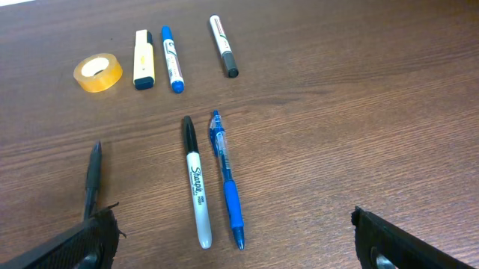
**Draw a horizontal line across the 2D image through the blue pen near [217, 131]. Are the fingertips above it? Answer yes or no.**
No

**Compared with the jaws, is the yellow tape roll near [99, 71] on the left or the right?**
left

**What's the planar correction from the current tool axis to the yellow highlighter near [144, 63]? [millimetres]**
left 123, up 23

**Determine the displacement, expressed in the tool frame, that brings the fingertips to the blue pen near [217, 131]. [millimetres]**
left 22, down 31, forward 157

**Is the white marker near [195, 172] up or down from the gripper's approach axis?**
down

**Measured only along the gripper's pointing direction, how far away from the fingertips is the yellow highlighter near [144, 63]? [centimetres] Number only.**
25.2

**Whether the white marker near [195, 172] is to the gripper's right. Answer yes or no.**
No

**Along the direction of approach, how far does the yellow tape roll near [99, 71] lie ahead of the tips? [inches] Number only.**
9.5

